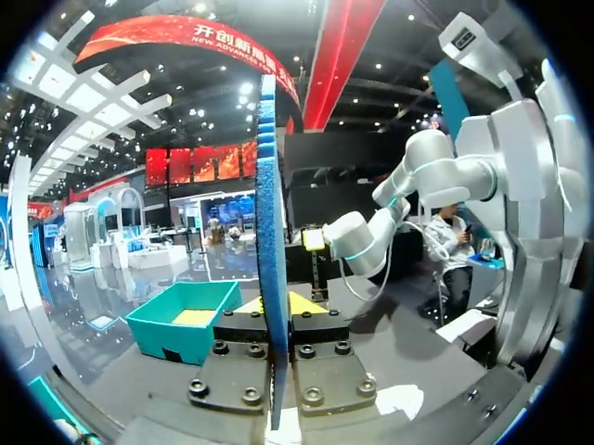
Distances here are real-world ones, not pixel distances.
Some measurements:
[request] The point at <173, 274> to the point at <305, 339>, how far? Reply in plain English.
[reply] ~4.92 m
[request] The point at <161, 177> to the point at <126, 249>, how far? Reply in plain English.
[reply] ~3.18 m
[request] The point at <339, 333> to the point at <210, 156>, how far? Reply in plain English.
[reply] ~7.50 m
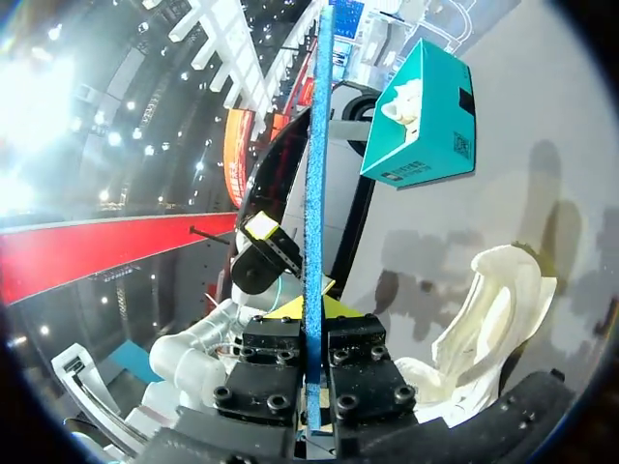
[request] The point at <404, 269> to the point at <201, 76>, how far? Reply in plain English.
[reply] ~6.88 m
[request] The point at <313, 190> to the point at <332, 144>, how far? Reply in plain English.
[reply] ~2.67 m
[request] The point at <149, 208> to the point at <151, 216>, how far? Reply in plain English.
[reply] ~0.22 m
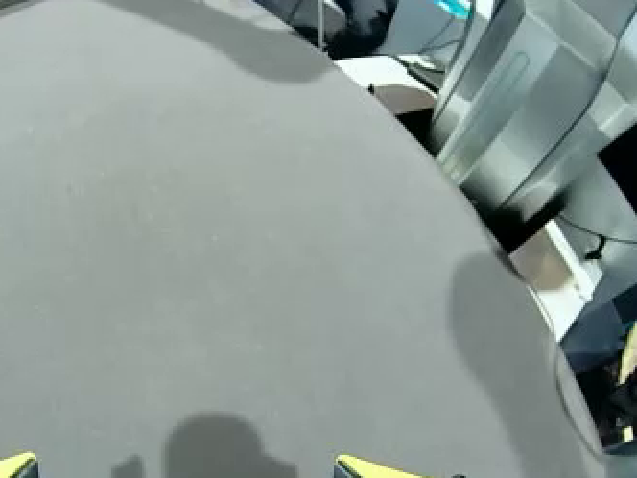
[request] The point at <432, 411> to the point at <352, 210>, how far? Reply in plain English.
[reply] ~0.20 m
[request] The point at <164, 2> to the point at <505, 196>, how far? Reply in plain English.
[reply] ~0.73 m
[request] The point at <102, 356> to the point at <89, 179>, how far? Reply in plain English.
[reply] ~0.17 m
